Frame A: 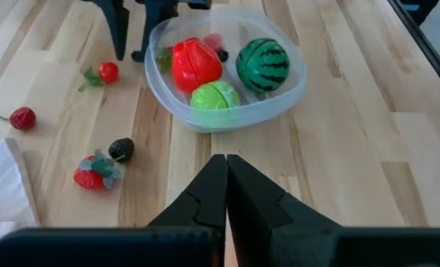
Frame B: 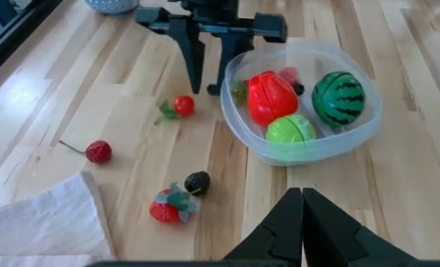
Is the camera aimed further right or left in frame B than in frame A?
left
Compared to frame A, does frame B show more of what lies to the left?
yes
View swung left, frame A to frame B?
yes
